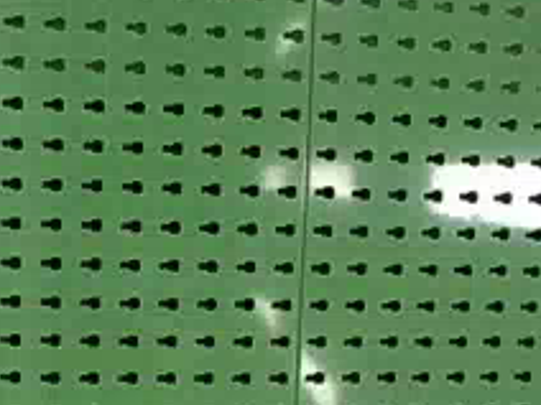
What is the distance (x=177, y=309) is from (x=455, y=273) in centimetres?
37.5

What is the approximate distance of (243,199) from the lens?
2.319ft

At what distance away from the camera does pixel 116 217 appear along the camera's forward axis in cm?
67.3

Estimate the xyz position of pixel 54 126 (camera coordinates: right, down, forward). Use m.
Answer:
(-0.266, -0.095, 0.650)

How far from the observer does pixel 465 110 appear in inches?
30.15

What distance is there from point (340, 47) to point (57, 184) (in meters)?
0.403

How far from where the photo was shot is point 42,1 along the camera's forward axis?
0.639 meters

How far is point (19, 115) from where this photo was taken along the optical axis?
0.639 m

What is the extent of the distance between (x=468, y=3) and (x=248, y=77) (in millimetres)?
303

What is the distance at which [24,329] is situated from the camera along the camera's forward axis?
0.657 metres

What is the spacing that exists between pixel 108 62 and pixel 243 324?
1.232 ft

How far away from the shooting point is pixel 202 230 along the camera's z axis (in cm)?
72.2

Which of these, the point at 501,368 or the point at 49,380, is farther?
the point at 501,368

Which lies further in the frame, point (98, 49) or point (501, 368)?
point (501, 368)

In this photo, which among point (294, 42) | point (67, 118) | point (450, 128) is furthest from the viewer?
point (450, 128)

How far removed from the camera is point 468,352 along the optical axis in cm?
78.9

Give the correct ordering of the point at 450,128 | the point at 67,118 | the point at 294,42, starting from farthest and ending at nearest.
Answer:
the point at 450,128
the point at 294,42
the point at 67,118

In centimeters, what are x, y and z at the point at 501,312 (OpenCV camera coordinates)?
(31.0, 15.0, 79.8)

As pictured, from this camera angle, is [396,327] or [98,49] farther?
[396,327]

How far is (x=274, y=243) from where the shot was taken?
720mm

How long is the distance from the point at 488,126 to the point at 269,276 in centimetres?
35.2

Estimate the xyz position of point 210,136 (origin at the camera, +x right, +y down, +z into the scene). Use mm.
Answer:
(-77, -84, 693)

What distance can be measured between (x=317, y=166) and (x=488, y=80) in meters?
0.256
